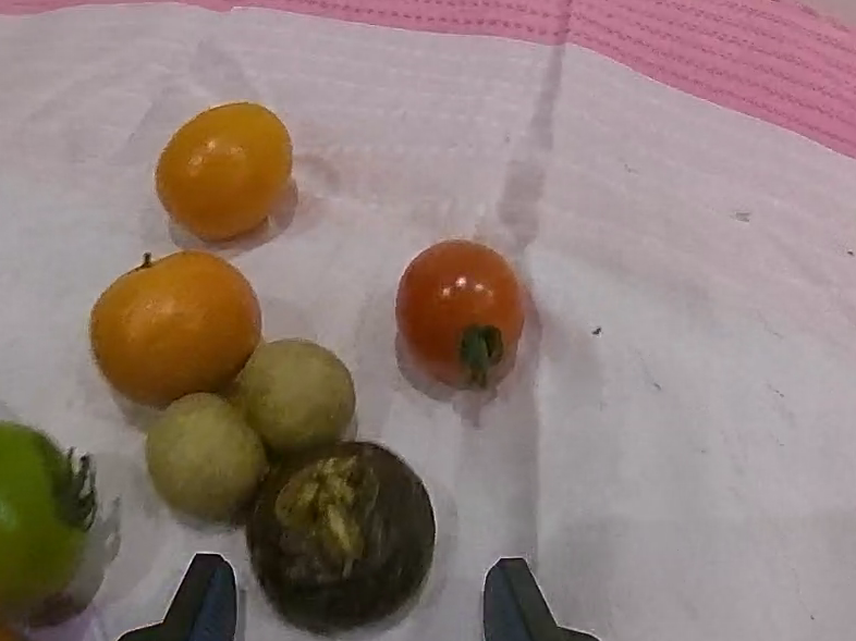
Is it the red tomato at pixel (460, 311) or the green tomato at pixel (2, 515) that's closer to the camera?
green tomato
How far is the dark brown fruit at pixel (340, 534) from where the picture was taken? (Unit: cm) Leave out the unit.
11.7
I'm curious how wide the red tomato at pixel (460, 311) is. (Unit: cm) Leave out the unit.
2.9
